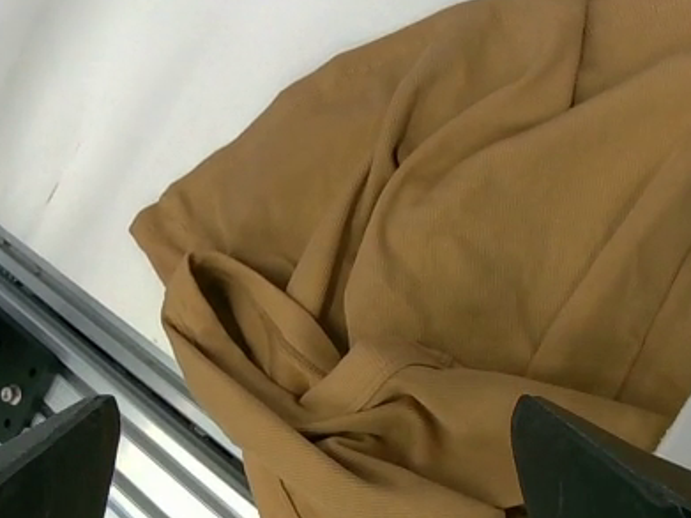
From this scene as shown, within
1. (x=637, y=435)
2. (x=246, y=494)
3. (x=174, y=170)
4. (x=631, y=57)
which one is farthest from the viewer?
(x=174, y=170)

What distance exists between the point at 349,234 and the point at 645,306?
5.76 inches

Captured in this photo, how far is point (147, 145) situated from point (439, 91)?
0.200 meters

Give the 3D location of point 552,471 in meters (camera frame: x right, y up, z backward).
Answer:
(0.038, -0.039, -0.125)

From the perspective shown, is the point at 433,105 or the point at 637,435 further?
the point at 433,105

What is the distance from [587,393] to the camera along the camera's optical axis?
30.8 cm

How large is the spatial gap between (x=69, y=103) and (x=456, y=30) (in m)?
0.280

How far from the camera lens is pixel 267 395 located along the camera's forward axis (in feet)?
1.119

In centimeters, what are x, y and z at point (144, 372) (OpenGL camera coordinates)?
(-12.8, -7.2, -43.0)

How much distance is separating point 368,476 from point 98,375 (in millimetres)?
225

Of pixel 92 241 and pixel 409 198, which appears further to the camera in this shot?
pixel 92 241

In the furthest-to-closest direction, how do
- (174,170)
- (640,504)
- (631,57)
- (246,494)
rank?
(174,170) → (246,494) → (631,57) → (640,504)

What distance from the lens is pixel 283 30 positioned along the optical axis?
42.9cm

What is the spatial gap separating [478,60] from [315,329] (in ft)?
0.523

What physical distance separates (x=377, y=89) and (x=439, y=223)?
0.090 m

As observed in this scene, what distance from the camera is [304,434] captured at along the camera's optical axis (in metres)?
0.315

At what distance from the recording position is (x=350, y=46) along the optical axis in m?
0.407

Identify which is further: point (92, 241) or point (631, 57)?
point (92, 241)

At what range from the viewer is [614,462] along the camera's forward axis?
0.102 metres

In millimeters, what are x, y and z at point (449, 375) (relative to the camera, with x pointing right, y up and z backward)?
(45, -51, -301)

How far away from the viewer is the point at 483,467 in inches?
11.37

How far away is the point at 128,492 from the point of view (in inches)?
16.11

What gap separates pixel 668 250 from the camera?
0.307 metres
